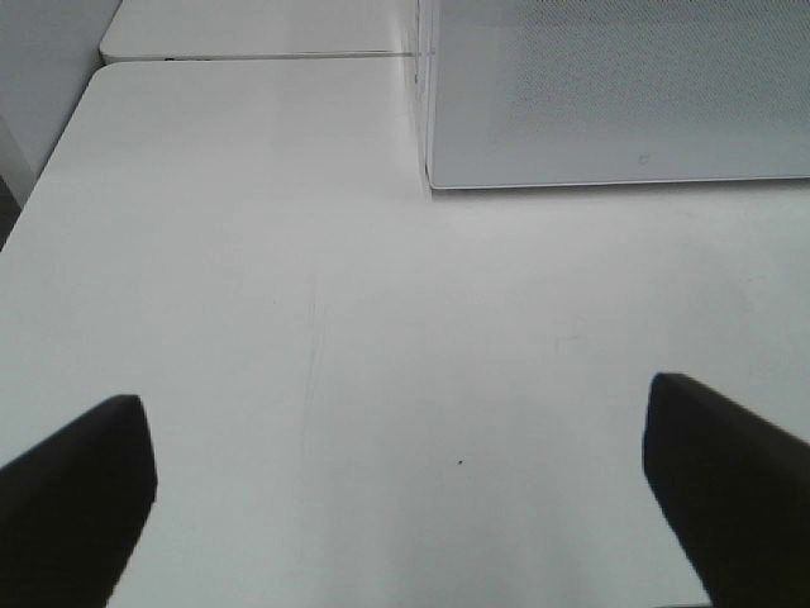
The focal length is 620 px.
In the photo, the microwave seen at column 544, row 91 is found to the right of the gripper.
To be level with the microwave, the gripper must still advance 37.5cm.
